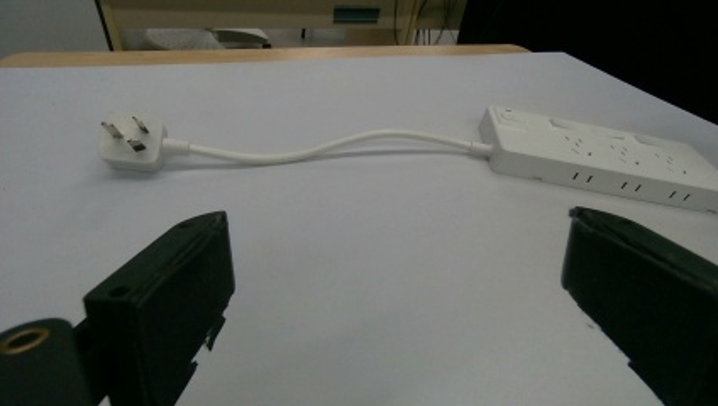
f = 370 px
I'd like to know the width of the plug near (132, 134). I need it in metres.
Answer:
Somewhere near 0.038 metres.
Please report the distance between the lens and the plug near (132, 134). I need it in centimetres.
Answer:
23.6 centimetres or so.
